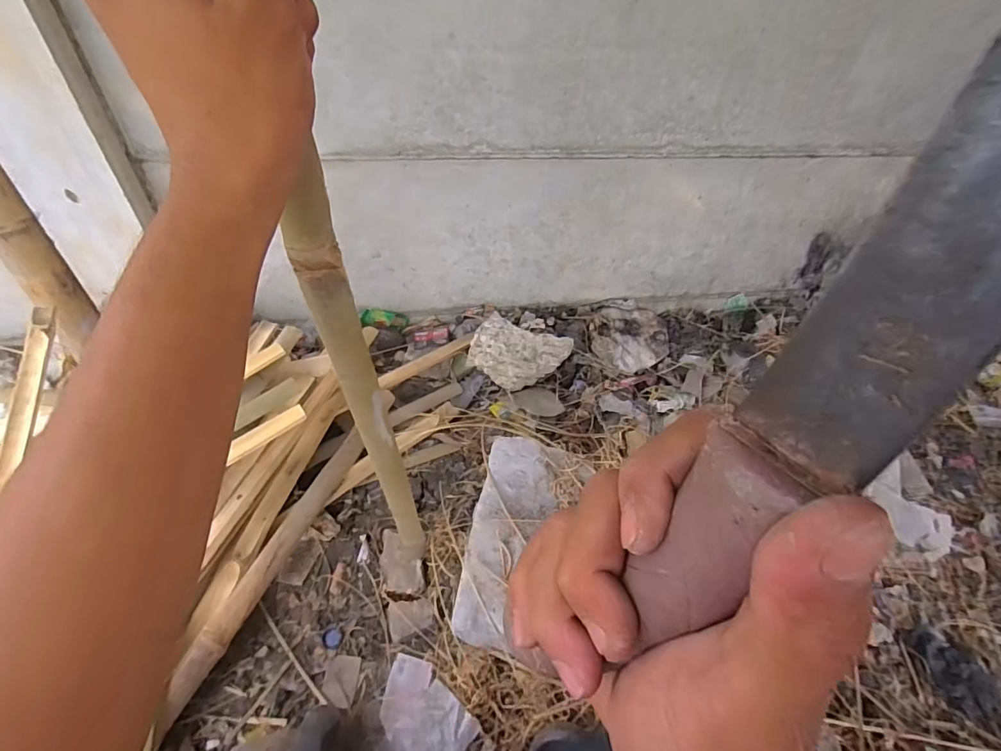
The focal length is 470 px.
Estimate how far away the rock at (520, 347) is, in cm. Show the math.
Opposite edges: (473, 334), (561, 364)
Actual size ≈ 22.3 cm
Size in pixels = √((561 - 473)² + (364 - 334)²) = 93 px
Distance = focal length · actual size / size in pixels = 470 · 22.3 / 93 = 112.7 cm
